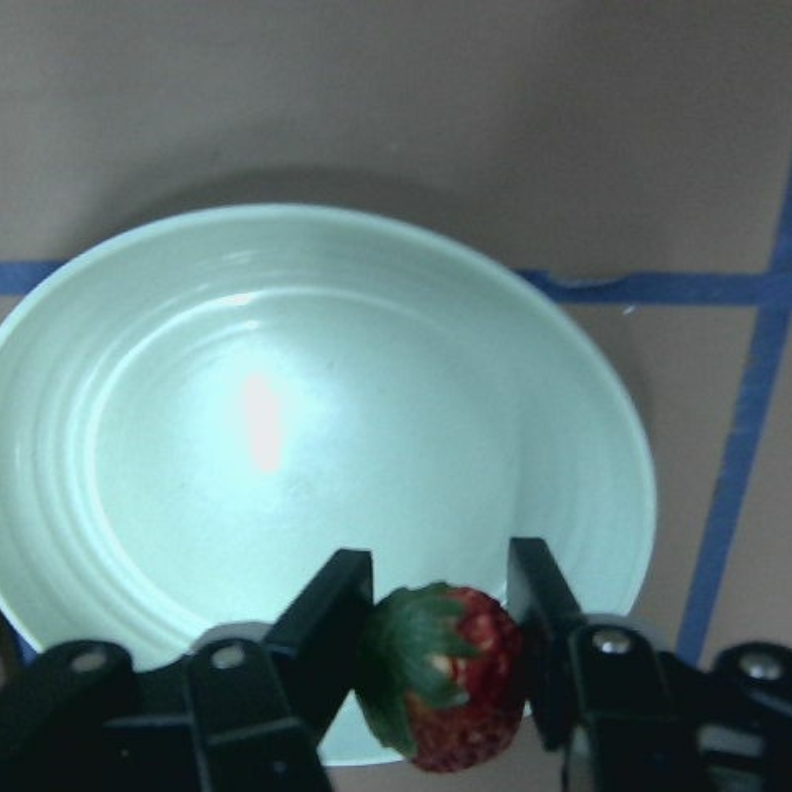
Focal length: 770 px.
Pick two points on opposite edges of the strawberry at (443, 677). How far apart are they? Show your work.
Physical size ≈ 3.0 cm
Edge pixels: (355, 677), (523, 677)
Size in pixels = 523 − 355 = 168 px
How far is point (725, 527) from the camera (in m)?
0.248
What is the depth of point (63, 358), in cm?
20.7
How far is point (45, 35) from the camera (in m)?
0.184
